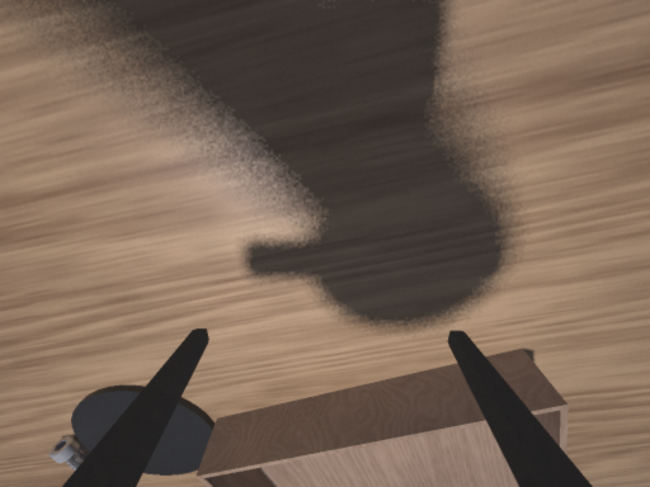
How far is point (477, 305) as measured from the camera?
0.130 meters

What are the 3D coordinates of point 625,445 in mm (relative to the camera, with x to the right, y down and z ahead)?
(195, 132, 178)

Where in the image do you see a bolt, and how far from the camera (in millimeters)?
(67, 452), 173 millimeters

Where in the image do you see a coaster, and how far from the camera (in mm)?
(174, 443), 176 mm

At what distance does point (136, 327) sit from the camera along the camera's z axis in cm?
13.9

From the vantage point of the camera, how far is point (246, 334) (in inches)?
5.51

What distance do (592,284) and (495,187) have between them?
0.234 feet

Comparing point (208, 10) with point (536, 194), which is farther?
point (536, 194)

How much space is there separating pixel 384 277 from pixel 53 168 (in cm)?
13.9

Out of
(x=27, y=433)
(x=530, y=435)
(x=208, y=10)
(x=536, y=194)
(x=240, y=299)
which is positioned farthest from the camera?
(x=27, y=433)

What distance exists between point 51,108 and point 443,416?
200 mm

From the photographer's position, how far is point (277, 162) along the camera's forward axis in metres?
0.103

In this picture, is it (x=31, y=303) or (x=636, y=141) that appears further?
(x=31, y=303)

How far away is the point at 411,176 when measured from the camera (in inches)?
4.10

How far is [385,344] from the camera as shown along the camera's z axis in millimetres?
142

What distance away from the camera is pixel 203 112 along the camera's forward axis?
0.095m

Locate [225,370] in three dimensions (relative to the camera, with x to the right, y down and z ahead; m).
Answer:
(-0.055, 0.071, 0.152)

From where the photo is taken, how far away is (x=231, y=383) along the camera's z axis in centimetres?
15.7

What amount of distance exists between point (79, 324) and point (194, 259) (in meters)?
0.077
